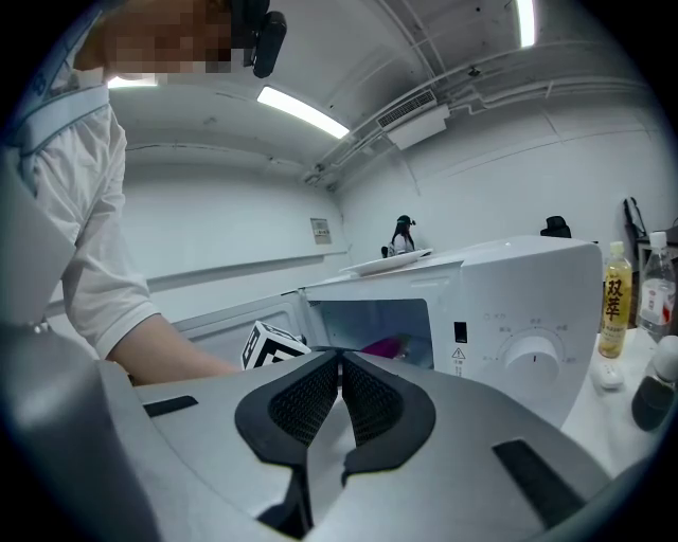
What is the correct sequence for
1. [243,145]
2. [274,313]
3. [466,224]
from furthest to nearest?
[466,224] → [243,145] → [274,313]

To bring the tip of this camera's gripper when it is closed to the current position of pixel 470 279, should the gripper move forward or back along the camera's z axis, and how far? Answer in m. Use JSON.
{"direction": "back", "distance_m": 0.019}

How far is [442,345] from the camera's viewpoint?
139 millimetres

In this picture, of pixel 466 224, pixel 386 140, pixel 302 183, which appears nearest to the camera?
pixel 466 224

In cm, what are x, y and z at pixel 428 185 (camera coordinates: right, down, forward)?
(149.1, -148.9, 232.7)

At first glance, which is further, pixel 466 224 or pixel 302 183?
pixel 302 183

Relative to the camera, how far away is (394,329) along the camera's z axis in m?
0.493

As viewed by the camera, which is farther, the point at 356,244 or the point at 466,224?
the point at 356,244

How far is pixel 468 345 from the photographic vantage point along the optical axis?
116 mm

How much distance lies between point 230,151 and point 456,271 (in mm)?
2794

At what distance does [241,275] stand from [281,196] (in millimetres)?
1554

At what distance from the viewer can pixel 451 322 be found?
12.9 centimetres

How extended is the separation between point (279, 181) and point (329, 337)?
3.094m

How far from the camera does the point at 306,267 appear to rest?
9.484 feet

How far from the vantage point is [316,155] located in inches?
102.72

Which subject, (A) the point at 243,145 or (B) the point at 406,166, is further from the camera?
(B) the point at 406,166

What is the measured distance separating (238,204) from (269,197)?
0.561m

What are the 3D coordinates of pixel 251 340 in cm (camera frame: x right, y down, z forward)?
(-12.3, 9.3, 19.7)

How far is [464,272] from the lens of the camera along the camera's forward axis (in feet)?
0.301

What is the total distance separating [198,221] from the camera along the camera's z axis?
5.515ft

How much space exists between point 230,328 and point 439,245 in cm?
289.3

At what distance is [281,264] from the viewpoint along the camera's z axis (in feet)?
8.436

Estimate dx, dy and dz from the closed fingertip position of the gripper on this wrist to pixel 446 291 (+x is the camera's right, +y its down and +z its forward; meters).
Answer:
(0.103, -0.037, 0.023)

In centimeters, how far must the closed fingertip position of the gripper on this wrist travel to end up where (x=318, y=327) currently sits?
29.3

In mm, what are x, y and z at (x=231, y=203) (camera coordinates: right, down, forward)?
(-1625, -1040, 2015)

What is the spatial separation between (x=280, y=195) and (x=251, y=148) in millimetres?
920

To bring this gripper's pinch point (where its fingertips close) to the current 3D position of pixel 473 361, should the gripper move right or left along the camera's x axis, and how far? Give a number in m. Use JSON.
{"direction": "right", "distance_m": 0.130}
